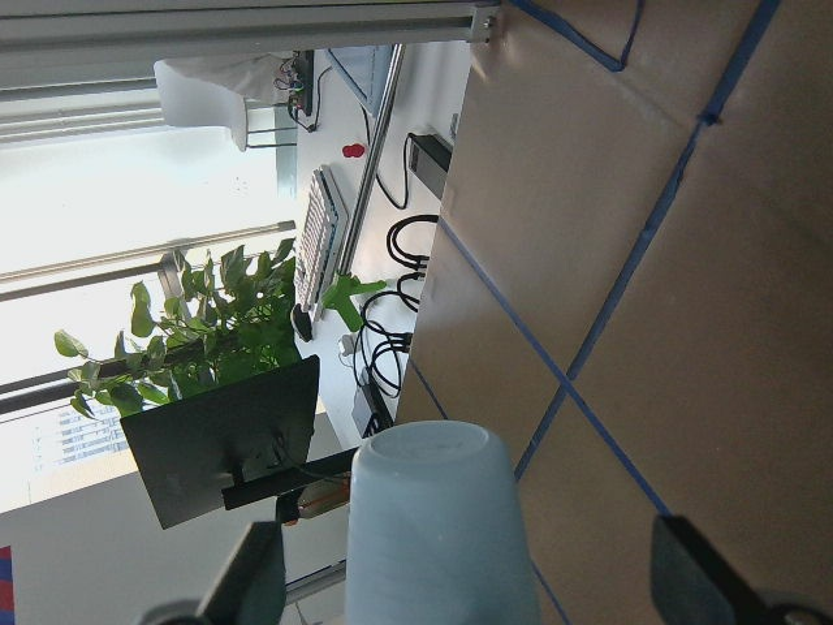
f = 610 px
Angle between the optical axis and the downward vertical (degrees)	66
